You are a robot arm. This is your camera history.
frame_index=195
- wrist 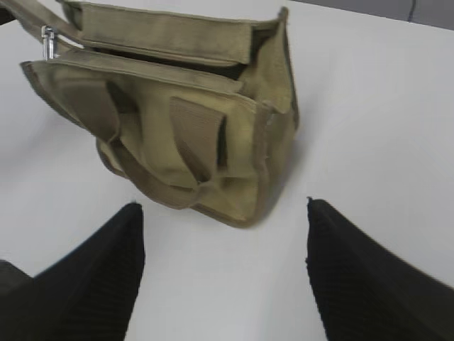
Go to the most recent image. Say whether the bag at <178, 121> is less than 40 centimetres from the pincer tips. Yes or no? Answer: yes
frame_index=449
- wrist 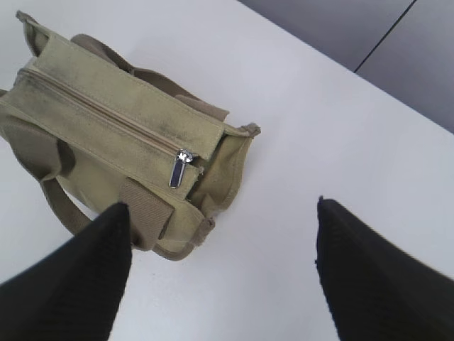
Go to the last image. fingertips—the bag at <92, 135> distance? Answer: 23.4 centimetres
